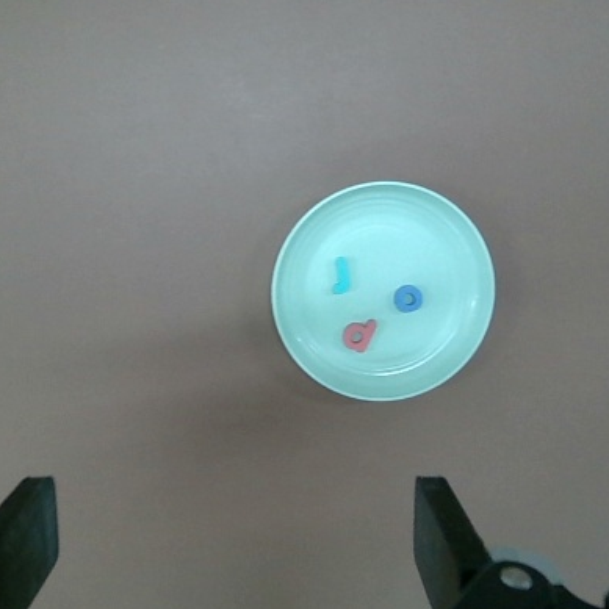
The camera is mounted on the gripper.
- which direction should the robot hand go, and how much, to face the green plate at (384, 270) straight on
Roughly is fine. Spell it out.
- eleven centimetres to the right and two centimetres up
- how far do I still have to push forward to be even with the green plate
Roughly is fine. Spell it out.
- thirty-nine centimetres
